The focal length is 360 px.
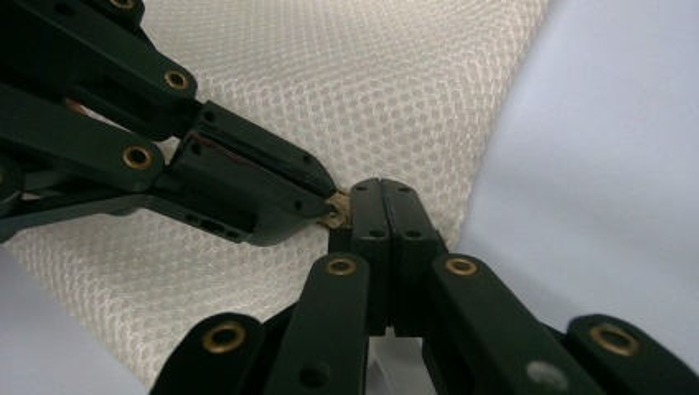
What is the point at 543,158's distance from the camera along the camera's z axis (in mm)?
128

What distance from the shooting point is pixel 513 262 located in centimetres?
11.7

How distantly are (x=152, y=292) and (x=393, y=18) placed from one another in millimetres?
146

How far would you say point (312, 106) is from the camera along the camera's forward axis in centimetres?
12.8

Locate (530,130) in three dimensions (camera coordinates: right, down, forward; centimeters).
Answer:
(6.8, -2.5, 13.3)

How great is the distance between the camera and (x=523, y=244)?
0.391 ft

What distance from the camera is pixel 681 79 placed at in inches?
5.24

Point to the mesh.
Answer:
[371,81]

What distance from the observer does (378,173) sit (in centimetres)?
12.4

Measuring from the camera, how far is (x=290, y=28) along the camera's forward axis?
0.523ft

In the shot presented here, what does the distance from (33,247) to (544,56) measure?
213 mm

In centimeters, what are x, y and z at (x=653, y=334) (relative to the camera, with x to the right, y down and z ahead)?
(9.0, 4.0, 10.5)

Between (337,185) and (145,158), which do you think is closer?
(145,158)

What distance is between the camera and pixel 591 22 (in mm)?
145

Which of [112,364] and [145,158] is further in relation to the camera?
[112,364]

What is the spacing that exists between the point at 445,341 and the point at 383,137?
0.076 meters

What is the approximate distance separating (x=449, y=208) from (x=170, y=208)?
8.5 centimetres

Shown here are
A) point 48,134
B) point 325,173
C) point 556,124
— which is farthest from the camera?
point 556,124
